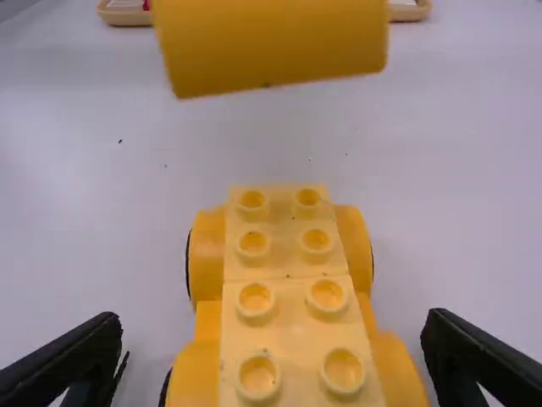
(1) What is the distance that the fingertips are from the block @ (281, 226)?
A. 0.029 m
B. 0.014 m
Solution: A
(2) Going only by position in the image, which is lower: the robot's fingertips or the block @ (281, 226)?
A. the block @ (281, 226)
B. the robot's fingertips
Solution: B
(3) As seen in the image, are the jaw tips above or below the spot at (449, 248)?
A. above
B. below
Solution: B
